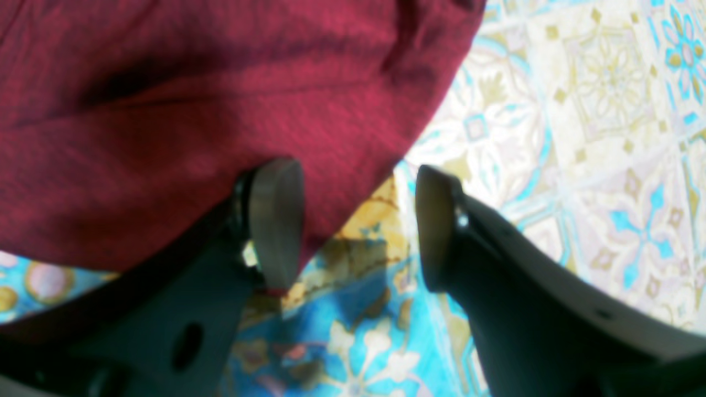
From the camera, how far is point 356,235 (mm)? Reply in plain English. Point 356,235 appears at a camera distance of 133 mm.
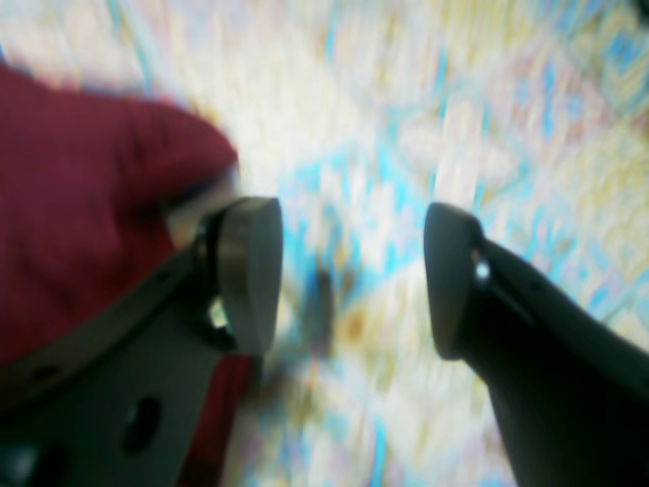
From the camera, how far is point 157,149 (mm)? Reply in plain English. Point 157,149 appears at a camera distance of 207 mm.
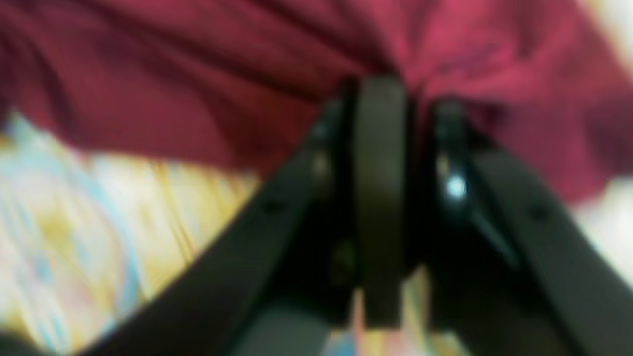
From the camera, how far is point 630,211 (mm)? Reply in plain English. Point 630,211 appears at a camera distance of 166 mm.
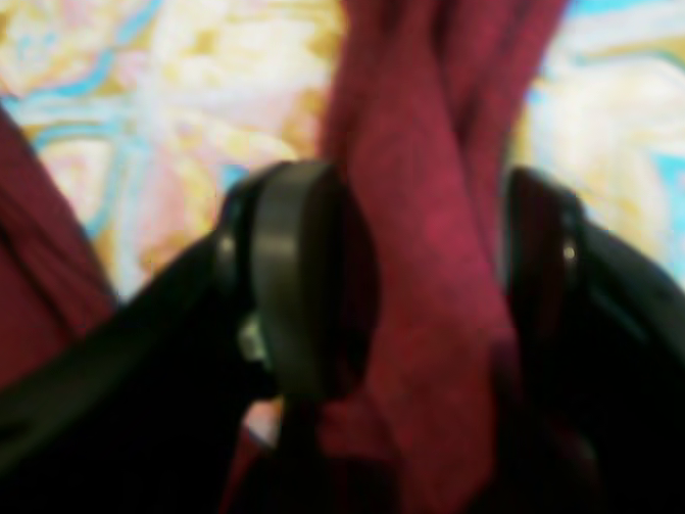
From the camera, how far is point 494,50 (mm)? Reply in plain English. Point 494,50 appears at a camera distance of 109 mm.
